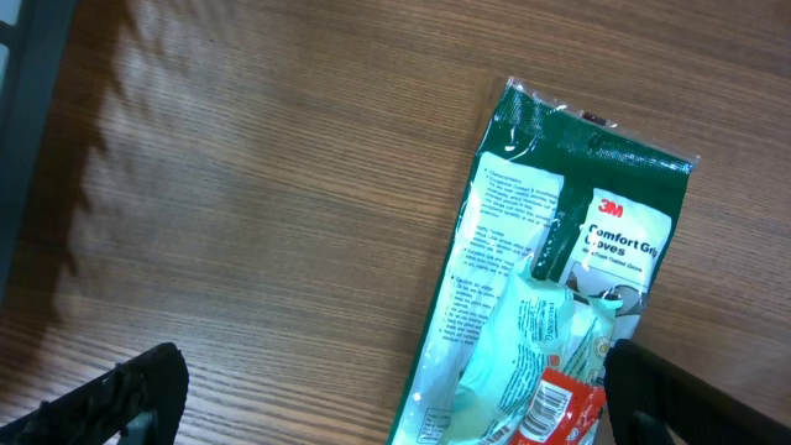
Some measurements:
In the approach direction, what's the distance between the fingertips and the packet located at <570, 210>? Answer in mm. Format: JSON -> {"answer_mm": 150}
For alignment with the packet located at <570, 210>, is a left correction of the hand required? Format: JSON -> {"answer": false}
